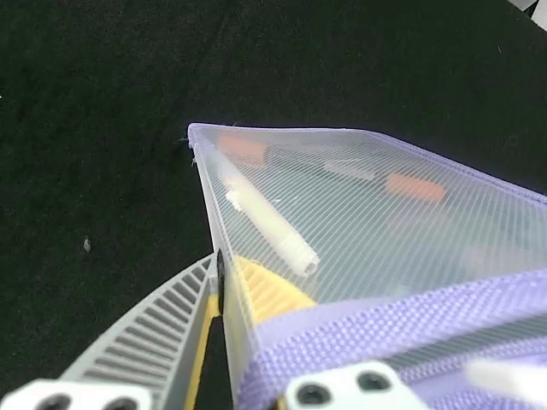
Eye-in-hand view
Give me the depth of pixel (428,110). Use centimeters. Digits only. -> 32.7
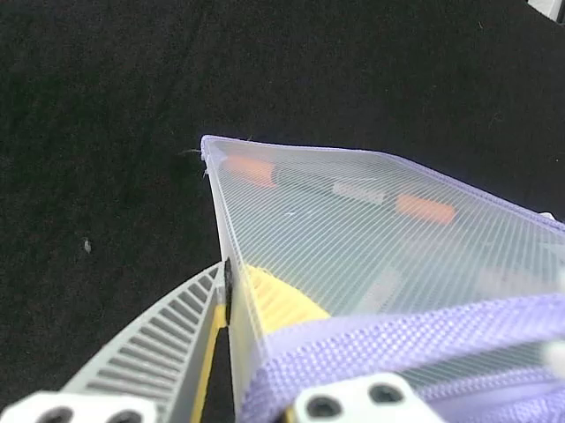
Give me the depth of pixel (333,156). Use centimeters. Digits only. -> 30.4
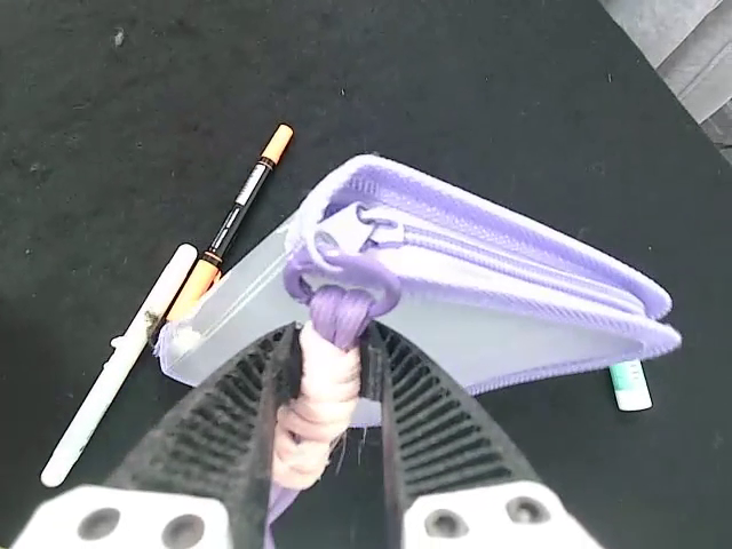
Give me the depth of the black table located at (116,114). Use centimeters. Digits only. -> 29.2
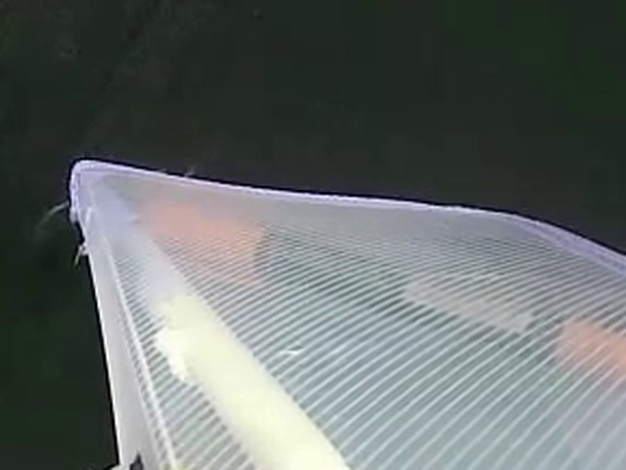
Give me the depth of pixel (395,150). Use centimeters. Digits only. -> 30.5
